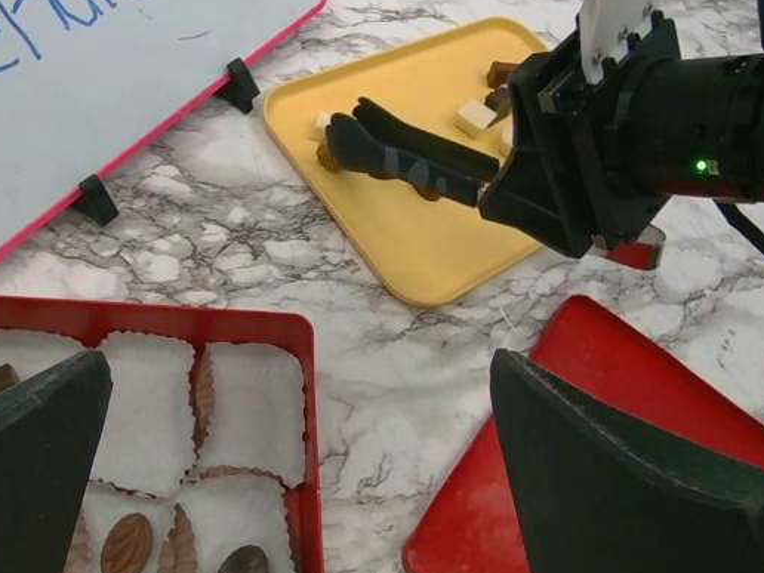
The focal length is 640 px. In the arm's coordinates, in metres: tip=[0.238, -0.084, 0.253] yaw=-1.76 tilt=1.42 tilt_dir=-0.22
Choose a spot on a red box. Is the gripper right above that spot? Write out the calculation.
Red box: at (141, 316)
Where the gripper would land: (219, 540)
Gap right in the picture ≈ -0.056 m
Gap up in the picture ≈ 0.109 m
Picture right, in the arm's axes = (cos(yaw), sin(yaw)) = (cos(-1.76), sin(-1.76)) = (-0.188, -0.982)
Picture up, in the arm's axes = (-sin(yaw), cos(yaw)) = (0.982, -0.188)
Move = gap right × picture right + gap up × picture up = -0.056 × (-0.188, -0.982) + 0.109 × (0.982, -0.188) = (0.118, 0.035) m
Target = tip + move = (0.238, -0.084) + (0.118, 0.035) = (0.356, -0.049) m
Length of the move = √(0.118² + 0.035²) = 0.123 m
Lined up (within 0.02 m)? 0.123 ≥ 0.02, so no
